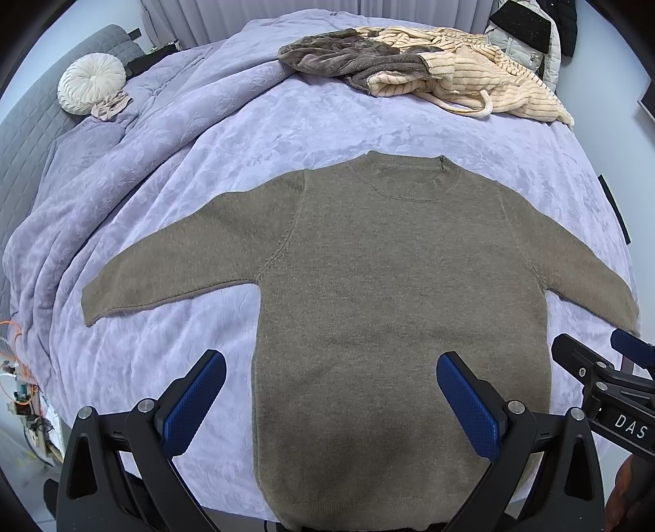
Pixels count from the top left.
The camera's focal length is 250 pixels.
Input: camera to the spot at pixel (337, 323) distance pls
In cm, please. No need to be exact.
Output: 29 cm or so.
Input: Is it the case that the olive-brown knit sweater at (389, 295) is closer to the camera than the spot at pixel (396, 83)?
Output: yes
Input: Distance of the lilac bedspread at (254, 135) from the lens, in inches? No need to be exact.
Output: Roughly 16 in from the viewpoint.
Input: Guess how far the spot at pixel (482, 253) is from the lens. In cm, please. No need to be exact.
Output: Somewhere near 31 cm.
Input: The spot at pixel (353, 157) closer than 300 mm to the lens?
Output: no
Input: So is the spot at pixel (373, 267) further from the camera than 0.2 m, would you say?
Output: yes
